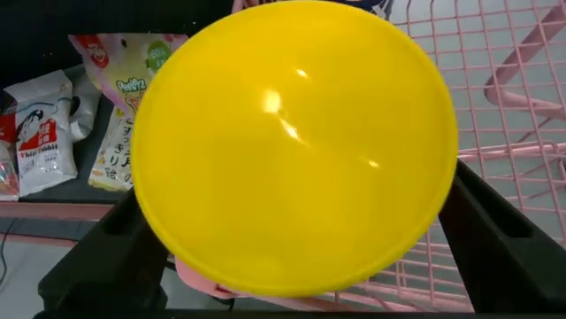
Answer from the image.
Q: More than 20 centimeters between the camera and the yellow lid at (292, 146)?
(A) Yes
(B) No
A: B
Q: Which object has the greater depth, the surface at (326, 89) or the surface at (91, 136)?
(A) the surface at (91, 136)
(B) the surface at (326, 89)
A: A
Q: distance from camera to the surface at (42, 245)?
(A) 245.3 centimeters
(B) 116.7 centimeters
A: B
Q: Depth reading at the surface at (268, 97)?
(A) 7.9 centimeters
(B) 14.4 centimeters
A: A
Q: How far off is the surface at (42, 245) from the yellow lid at (292, 146)?
(A) 323.5 centimeters
(B) 708.0 centimeters
(C) 147.8 centimeters
(D) 67.5 centimeters
A: C
Q: How far is the surface at (123, 226) from me, looking through this camera?
(A) 8.7 centimeters
(B) 13.1 centimeters
A: A
Q: Please report the distance between the lens and the surface at (251, 72).
(A) 8.0 centimeters
(B) 12.5 centimeters
(C) 5.1 centimeters
(D) 19.6 centimeters
A: A
Q: Calculate the distance from the surface at (123, 226) to the surface at (268, 97).
(A) 2.6 centimeters
(B) 5.7 centimeters
A: B
